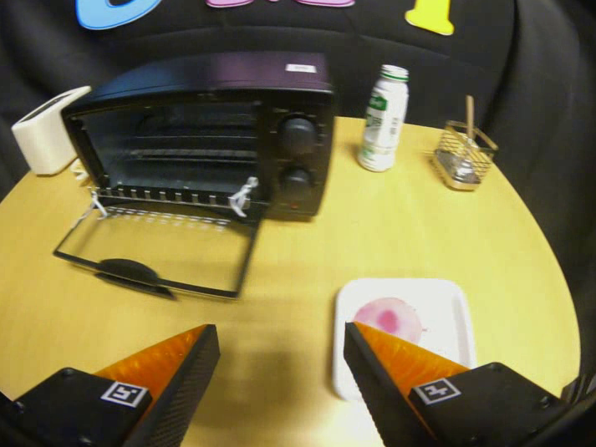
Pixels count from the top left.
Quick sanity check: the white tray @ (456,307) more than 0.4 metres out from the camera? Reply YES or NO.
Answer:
NO.
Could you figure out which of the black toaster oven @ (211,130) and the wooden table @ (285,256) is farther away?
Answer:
The black toaster oven.
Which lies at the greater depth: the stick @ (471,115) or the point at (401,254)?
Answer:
The stick @ (471,115).
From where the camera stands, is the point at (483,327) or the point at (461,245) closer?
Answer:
The point at (483,327).
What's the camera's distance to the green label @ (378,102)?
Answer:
~0.370 metres.
